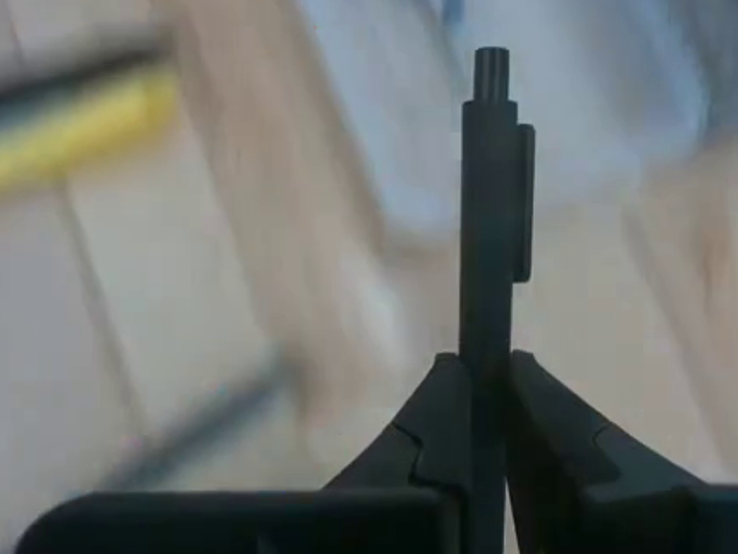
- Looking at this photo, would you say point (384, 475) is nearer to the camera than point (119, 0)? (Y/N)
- Y
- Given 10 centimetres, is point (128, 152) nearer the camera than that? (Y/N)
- N
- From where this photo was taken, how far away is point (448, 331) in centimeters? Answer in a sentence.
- The distance from the camera to point (448, 331) is 20.7 centimetres.
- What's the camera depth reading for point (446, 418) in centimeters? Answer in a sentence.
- From where the picture was taken, point (446, 418) is about 7.6 centimetres away.
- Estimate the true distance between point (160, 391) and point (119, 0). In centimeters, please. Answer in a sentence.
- The 3D distance between point (160, 391) and point (119, 0) comes to 14.0 centimetres.
